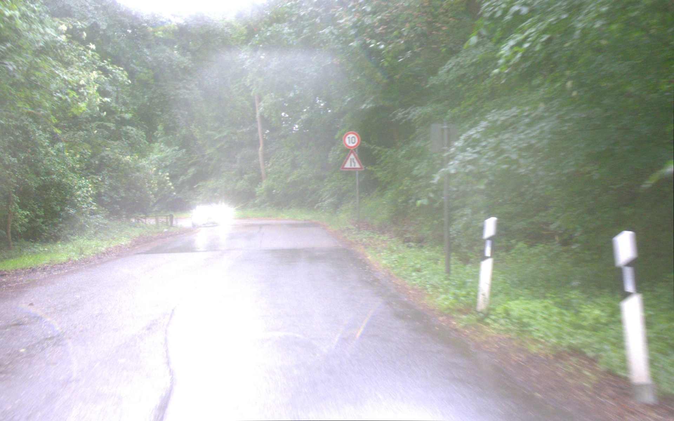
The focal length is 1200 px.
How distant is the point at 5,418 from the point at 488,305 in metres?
7.52

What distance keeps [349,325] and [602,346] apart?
3.61m

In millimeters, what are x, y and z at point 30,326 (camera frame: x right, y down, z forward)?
(-3517, 1383, 13895)

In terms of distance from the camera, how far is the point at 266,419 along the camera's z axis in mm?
8023

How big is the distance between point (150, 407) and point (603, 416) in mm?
3112

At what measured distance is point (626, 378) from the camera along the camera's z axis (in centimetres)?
958

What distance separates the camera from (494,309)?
1314cm

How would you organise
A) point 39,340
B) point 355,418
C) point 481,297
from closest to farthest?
point 355,418 → point 39,340 → point 481,297

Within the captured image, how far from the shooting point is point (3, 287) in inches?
806

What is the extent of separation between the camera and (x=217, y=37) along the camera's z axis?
7497 centimetres

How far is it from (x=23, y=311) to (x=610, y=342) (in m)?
8.24

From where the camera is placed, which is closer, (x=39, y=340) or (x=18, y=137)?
(x=39, y=340)

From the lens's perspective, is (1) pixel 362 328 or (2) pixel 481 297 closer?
(1) pixel 362 328

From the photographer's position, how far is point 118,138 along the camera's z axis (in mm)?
55260

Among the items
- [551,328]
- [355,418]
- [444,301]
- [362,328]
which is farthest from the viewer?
[444,301]

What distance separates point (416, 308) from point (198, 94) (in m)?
48.7

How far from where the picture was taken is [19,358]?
1111cm

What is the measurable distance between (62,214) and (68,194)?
234 cm

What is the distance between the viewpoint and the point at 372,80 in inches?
1814

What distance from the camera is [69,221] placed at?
128 ft

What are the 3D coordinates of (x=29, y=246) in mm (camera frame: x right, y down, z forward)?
(-8556, 1123, 33699)

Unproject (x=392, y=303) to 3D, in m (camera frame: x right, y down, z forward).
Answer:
(0.79, 1.32, 16.38)
